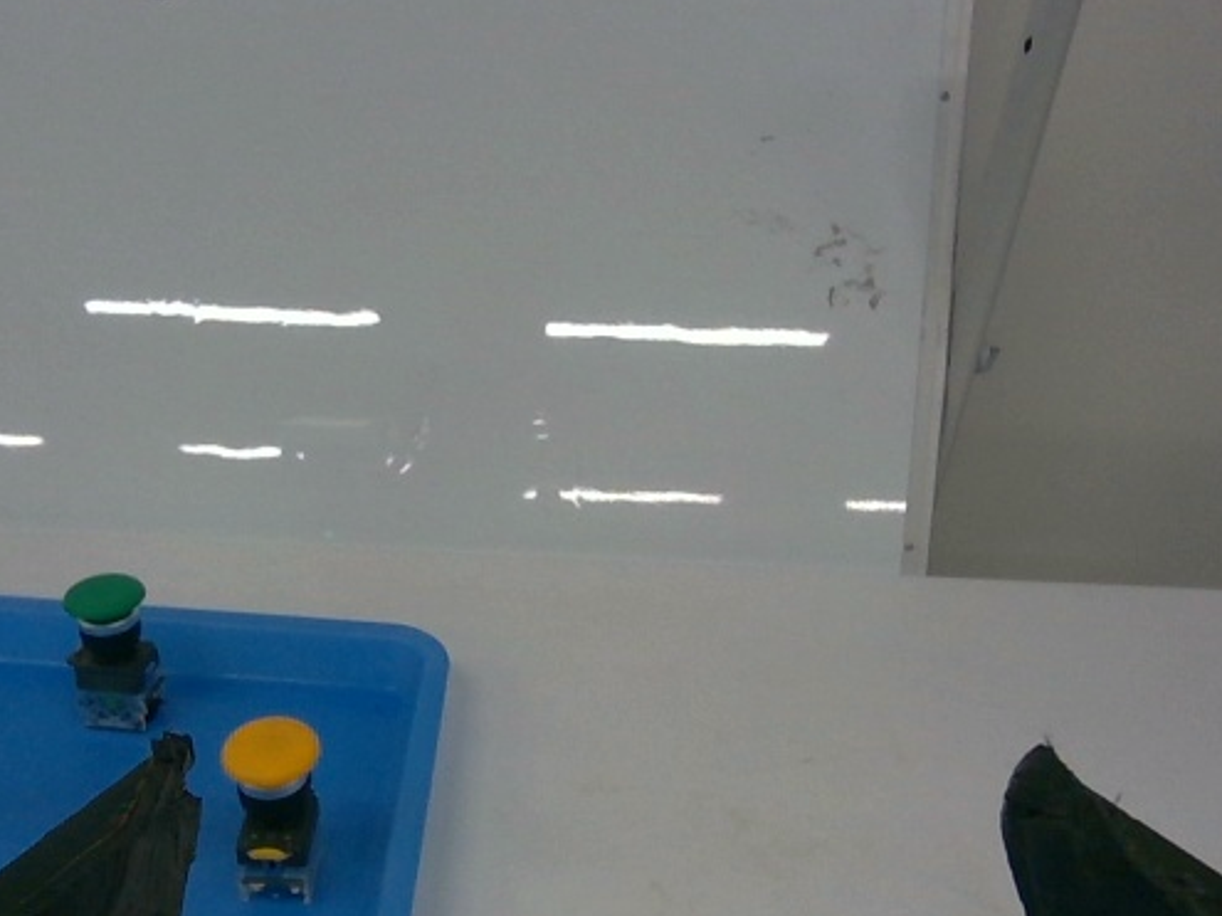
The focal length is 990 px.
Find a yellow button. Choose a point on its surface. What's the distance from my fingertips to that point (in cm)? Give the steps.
Where the fingertips would meet: at (593, 794), depth ≈ 10.1 cm
Yellow button: at (272, 751), depth ≈ 39.1 cm
Forward = object depth − fingertip depth = 39.1 − 10.1 = 29.0 cm
Right of the fingertips ≈ -10.0 cm
Down from the fingertips ≈ 4.9 cm
Straight-line distance = √(forward² + right² + down²) = √(29.0² + (-10.0)² + 4.9²) = 31.1 cm
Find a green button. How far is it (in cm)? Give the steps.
Location: (102, 598)
Edge pixels: (65, 598), (141, 598)
Size in pixels = 141 − 65 = 76 px
Actual size ≈ 3.7 cm
Depth = focal length × actual size ÷ size in pixels = 990 × 3.7 ÷ 76 = 48.2 cm
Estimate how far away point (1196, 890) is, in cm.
7.9
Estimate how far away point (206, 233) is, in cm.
67.4
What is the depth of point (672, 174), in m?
0.678
